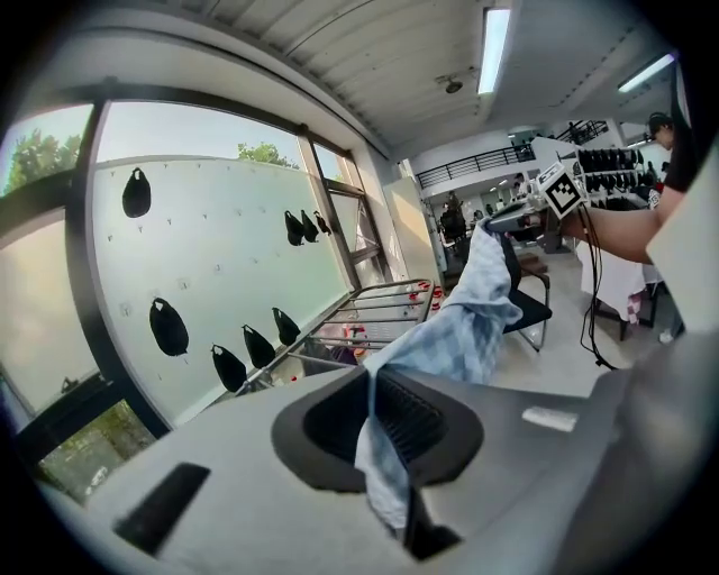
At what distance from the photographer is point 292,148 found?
1263mm

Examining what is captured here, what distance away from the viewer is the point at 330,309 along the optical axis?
55.78 inches

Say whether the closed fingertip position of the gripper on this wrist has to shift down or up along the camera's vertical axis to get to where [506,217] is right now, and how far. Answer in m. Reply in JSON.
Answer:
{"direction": "up", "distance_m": 0.181}

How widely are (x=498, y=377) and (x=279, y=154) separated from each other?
251.3cm

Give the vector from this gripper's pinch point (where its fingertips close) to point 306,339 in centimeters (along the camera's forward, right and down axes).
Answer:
(51.3, -23.4, 16.3)

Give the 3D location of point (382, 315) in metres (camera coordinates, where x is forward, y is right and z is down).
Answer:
(1.028, 0.111, 0.190)

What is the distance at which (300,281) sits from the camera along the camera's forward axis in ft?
3.898

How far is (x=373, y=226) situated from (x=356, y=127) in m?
1.343

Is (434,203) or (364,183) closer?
(364,183)

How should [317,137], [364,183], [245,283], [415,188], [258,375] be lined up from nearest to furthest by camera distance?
1. [258,375]
2. [245,283]
3. [317,137]
4. [415,188]
5. [364,183]

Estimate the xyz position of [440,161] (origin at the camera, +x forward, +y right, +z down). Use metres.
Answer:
(5.725, 3.132, -5.057)

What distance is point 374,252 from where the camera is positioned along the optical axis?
2239 millimetres

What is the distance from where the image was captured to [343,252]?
1572 millimetres

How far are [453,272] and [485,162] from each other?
599.0cm

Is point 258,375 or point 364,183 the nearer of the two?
point 258,375

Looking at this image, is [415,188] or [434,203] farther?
[434,203]

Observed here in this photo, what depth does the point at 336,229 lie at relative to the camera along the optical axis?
152.3 centimetres

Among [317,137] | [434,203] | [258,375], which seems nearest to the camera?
[258,375]

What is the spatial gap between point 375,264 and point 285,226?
1.504 metres

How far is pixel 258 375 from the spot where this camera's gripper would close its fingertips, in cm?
54.2

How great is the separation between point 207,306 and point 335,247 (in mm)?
1140

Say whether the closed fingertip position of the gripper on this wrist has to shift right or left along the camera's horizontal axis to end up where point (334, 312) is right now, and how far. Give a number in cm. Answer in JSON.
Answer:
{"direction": "left", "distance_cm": 15.0}

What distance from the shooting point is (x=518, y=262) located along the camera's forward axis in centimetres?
110.4

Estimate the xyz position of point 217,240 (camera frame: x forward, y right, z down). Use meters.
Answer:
(0.719, -0.777, -0.230)

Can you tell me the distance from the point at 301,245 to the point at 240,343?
79.9cm

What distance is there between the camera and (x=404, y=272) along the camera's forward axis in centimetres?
233.7

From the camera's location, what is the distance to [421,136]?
8.068 feet
